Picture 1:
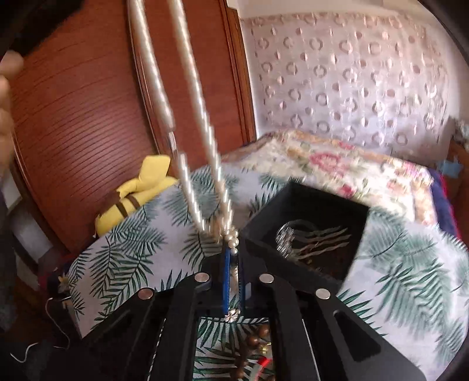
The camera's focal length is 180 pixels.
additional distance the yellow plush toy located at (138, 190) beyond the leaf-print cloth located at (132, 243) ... 313 millimetres.
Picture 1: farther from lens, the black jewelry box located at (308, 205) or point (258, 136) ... Point (258, 136).
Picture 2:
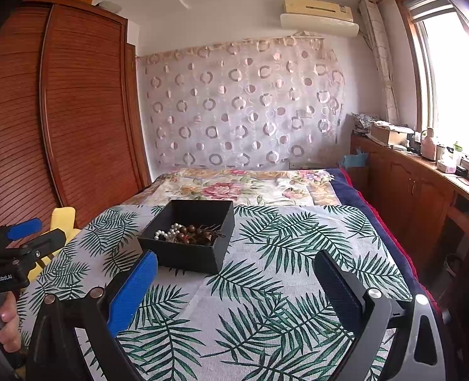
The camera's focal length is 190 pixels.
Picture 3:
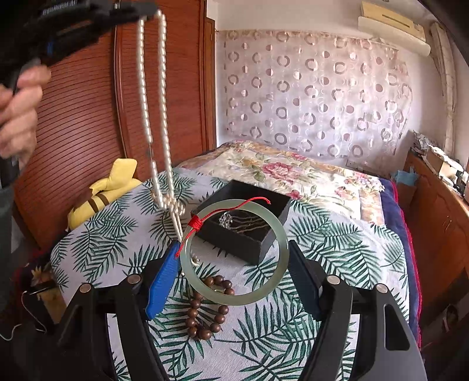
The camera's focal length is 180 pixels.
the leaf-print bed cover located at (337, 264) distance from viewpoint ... 250 millimetres.
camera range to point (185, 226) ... 337 millimetres.
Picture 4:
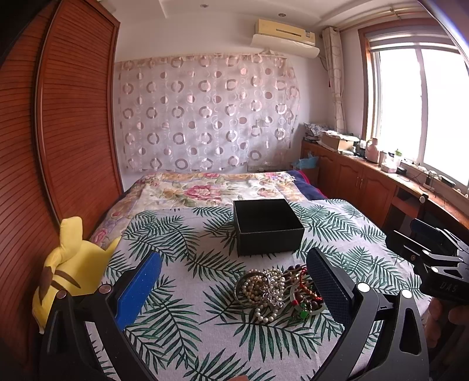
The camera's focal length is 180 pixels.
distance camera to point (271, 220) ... 434 millimetres.
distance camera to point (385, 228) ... 1107 millimetres.
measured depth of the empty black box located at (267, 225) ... 424 millimetres.
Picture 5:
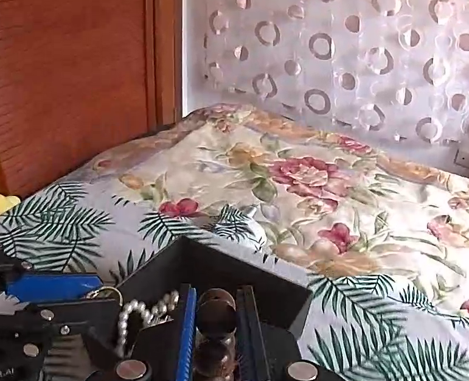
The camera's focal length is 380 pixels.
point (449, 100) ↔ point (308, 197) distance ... 1243 millimetres.
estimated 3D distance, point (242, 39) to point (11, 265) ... 2150 millimetres.
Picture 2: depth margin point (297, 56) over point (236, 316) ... 1432 millimetres.
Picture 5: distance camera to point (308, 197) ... 1031 millimetres.
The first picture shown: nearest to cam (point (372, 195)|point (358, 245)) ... Point (358, 245).
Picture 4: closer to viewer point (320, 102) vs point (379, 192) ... Point (379, 192).
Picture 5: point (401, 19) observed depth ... 1645 millimetres.
